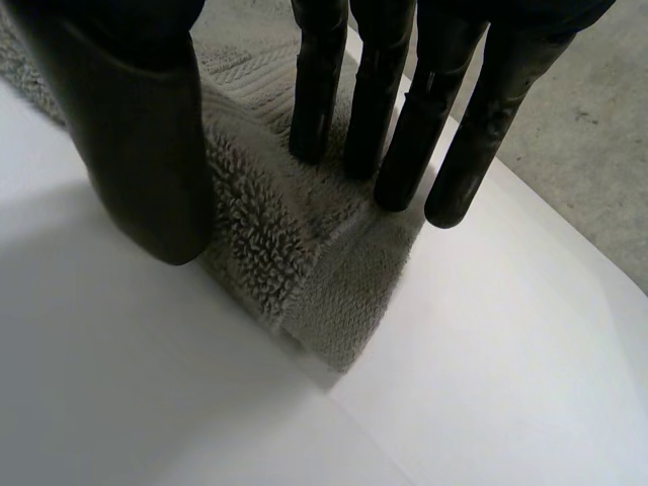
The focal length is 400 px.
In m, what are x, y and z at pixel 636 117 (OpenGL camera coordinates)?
(0.389, 0.150, -0.486)

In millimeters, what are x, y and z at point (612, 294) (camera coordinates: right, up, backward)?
(325, -61, -441)

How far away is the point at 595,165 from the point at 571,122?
0.066 m

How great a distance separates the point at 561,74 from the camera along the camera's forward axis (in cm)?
50.4

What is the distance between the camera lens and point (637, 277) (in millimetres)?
542

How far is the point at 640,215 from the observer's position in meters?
0.517

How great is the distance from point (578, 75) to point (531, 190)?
152mm

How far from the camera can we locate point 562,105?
515 millimetres

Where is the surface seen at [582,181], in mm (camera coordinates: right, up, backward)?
(354, 78, -533)

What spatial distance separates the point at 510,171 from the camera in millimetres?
560

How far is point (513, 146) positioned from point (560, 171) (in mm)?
70

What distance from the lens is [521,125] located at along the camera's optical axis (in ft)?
1.781

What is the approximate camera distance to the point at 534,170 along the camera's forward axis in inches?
21.83

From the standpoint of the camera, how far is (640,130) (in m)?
0.489

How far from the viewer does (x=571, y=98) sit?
50.8 centimetres
